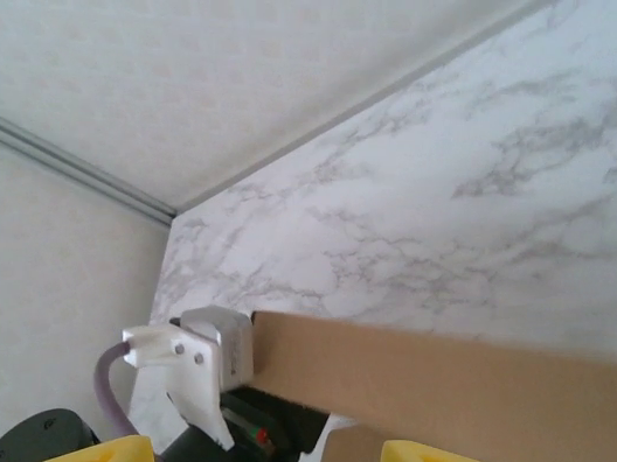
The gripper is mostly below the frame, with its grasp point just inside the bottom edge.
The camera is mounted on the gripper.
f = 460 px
From the tips of the fingers, how far forward along the approach axis is the cardboard @ (549,417)? Roughly is fine.
=> Around 81 mm forward.
how far left-right is the cardboard @ (549,417) relative to the hand
Roughly is fine.
=> It's 117 mm right.
